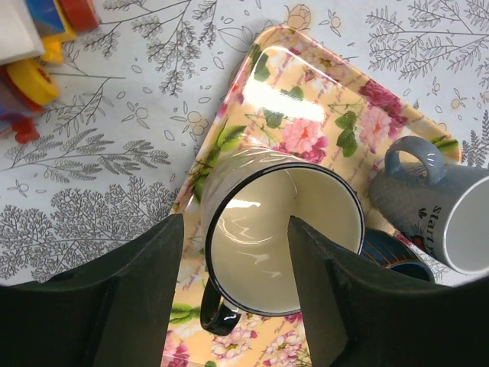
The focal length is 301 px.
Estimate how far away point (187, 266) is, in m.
0.246
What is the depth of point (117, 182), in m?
0.220
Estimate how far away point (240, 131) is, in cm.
22.6
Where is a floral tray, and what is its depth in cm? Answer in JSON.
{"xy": [321, 107], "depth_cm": 23.4}
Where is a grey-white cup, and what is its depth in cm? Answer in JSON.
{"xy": [451, 215], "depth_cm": 17.7}
